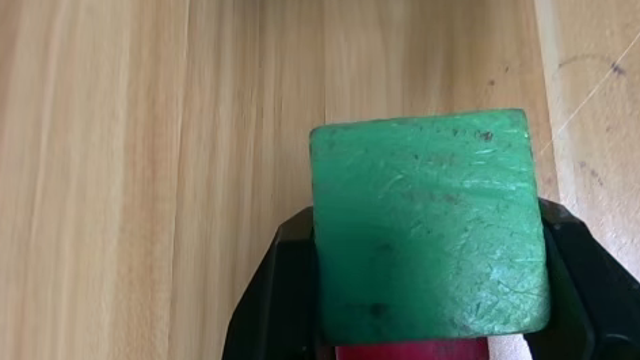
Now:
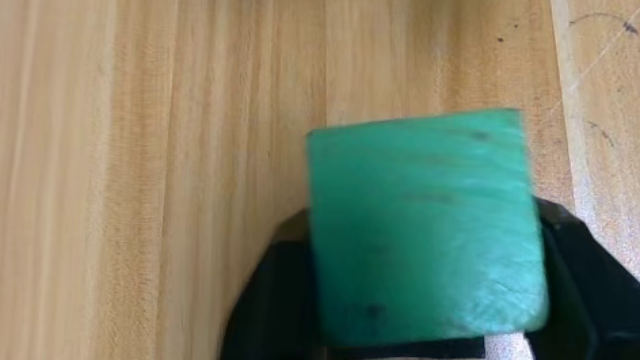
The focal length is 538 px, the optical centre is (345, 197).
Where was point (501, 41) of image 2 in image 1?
[492, 84]
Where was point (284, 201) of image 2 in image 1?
hidden
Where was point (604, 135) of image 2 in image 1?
[593, 174]
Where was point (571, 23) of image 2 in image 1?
[560, 65]
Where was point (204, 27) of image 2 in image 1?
[210, 75]
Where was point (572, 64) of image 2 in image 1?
[562, 105]
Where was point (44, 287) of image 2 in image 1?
[62, 324]
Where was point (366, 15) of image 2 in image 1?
[363, 61]
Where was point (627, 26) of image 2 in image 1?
[614, 67]
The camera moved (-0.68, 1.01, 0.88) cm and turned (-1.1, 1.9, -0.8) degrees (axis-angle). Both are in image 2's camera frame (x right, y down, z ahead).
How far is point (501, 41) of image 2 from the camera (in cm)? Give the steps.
In image 1: (492, 84)
Lens distortion: small
Without the rotation = (492, 84) rotated by (1.1, -1.9, 0.8) degrees = (475, 76)
Disparity in y = 76 - 41 = 35 px
Pixels from centre = 76 - 197 = -121 px
Depth = (focal length × move down - pixels from centre × move ahead) / disparity = (538 × 1.01 - (-121) × 0.88) / 35 = (543.38 - (-106.48)) / 35 = 649.86 / 35 = 18.6 cm
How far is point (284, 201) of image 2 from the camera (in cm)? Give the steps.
In image 1: hidden, so can't triangulate
Estimated depth ≈ 18.2 cm
